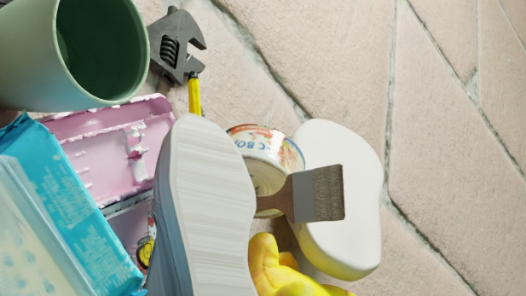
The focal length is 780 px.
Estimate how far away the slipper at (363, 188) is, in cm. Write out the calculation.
Edges: (335, 122), (334, 278)
Physical span across the line of sight ≈ 16.3 cm
Span in pixels = √((335 − 334)² + (278 − 122)²) = 156 px
Distance = focal length × physical span / span in pixels = 780 × 16.3 / 156 = 81.5 cm
